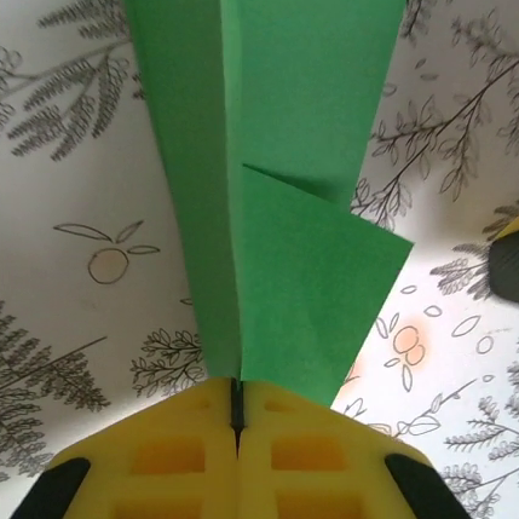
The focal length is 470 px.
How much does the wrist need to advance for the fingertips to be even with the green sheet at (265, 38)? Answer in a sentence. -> The gripper's remaining advance to be level with the green sheet at (265, 38) is 4.7 centimeters.
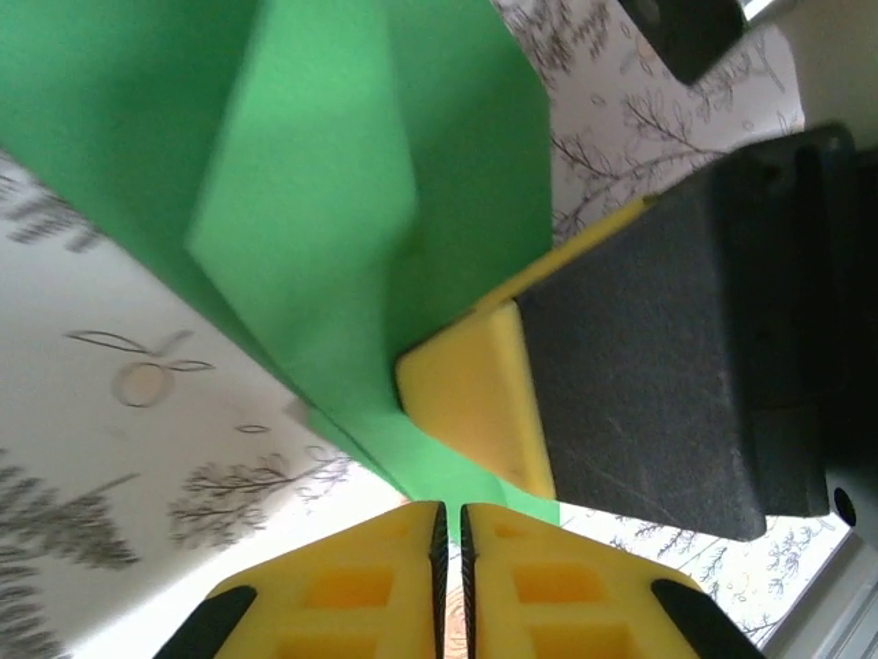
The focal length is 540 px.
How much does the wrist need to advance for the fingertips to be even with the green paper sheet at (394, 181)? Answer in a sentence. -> The gripper's remaining advance to be level with the green paper sheet at (394, 181) is 4.4 centimeters.
